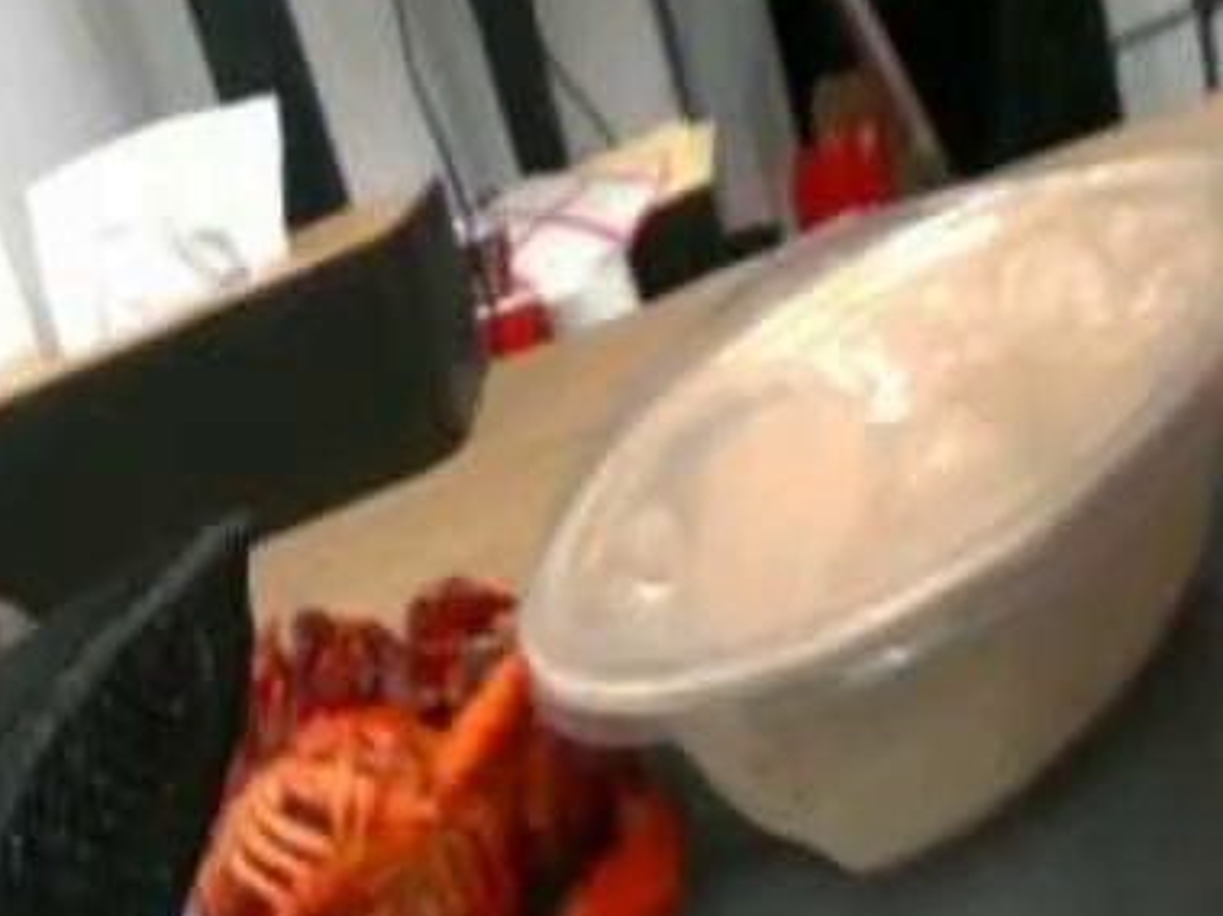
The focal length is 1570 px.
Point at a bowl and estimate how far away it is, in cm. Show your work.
Position in the image: (895, 408)
Endpoints: (707, 345), (1189, 578)
Apparent span = √((1189 - 707)² + (578 - 345)²) = 535 px
Real span ≈ 13.5 cm
Distance = focal length · real span / apparent span = 1570 · 13.5 / 535 = 39.6 cm
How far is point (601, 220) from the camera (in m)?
1.30
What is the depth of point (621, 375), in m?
0.70
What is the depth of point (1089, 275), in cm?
40.7
